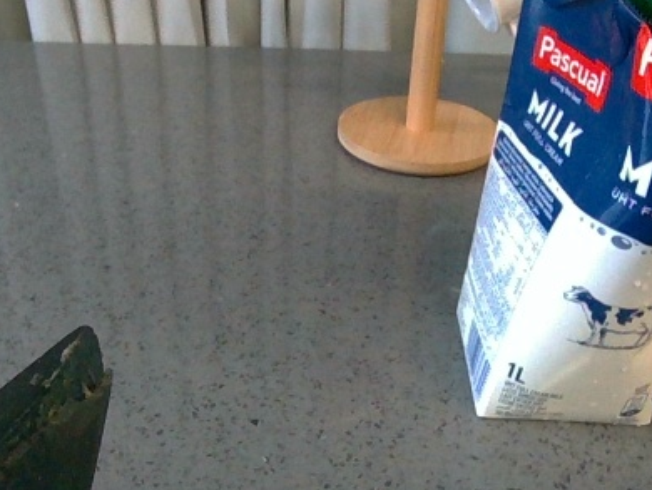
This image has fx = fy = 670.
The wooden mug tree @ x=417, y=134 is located 411 mm from the end effector's fingertips.
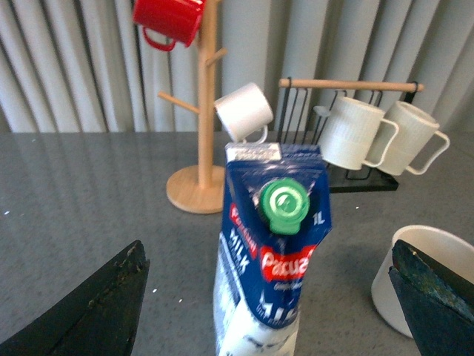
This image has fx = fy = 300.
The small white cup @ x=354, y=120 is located 379 mm from the end effector's fingertips.
